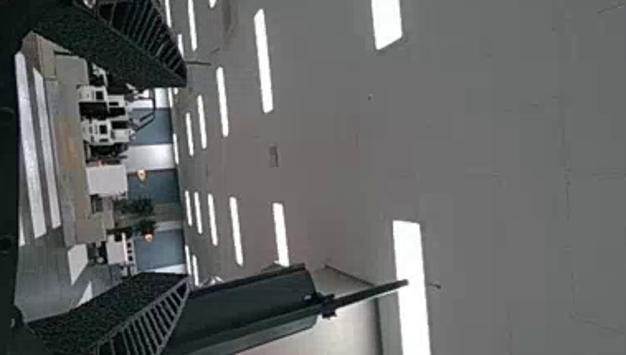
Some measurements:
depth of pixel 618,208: 127 centimeters
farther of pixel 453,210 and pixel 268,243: Pixel 268,243
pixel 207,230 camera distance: 965 centimeters
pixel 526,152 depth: 157 centimeters
